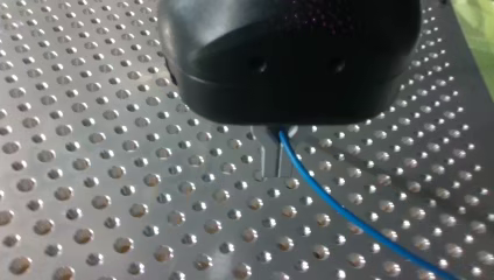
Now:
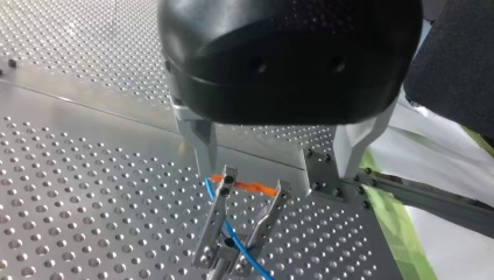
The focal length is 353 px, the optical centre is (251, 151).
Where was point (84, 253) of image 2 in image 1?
[126, 16]
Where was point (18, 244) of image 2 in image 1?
[65, 6]
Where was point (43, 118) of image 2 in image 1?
out of view
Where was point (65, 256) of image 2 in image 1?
[109, 16]
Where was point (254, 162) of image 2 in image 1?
out of view
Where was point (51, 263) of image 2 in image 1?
[96, 20]
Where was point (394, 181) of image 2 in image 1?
out of view
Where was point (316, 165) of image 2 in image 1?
out of view
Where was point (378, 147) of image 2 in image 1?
out of view
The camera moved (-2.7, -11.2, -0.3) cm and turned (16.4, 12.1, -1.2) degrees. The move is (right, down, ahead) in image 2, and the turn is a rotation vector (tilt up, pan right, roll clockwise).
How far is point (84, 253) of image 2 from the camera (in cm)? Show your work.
In image 1: (126, 16)
Lens distortion: small
Without the rotation = (126, 16) rotated by (-16.4, -12.1, 1.2) degrees = (48, 112)
Parallax in y = 112 - 253 = -141 px
Pixels from centre = 112 - 151 = -39 px
Depth = (focal length · move down - pixels from centre · move ahead) / parallax = (353 · (-11.2) - (-39) · (-0.3)) / (-141) = (-3953.6 - 11.7) / (-141) = -3965.3 / (-141) = 28.1 cm
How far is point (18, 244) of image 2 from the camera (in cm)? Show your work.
In image 1: (65, 6)
Lens distortion: small
Without the rotation = (65, 6) rotated by (-16.4, -12.1, 1.2) degrees = (-21, 98)
Parallax in y = 98 - 244 = -146 px
Pixels from centre = 98 - 151 = -53 px
Depth = (focal length · move down - pixels from centre · move ahead) / parallax = (353 · (-11.2) - (-53) · (-0.3)) / (-146) = (-3953.6 - 15.9) / (-146) = -3969.5 / (-146) = 27.2 cm
